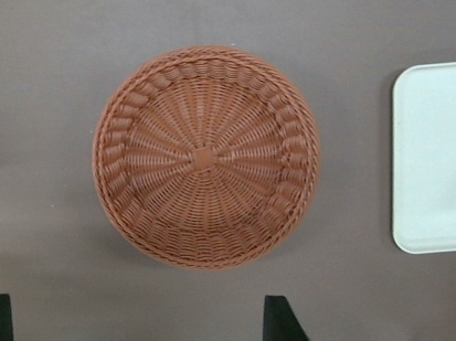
How far is the basket at pixel (205,157) beyond where the jaws currently end, along the gripper axis? Answer in cm. Tell me briefly.

The basket at pixel (205,157) is 43.4cm ahead.

Based on this wrist cam shot, is the basket at pixel (205,157) left of where the TCP is now? Return a boolean.

False

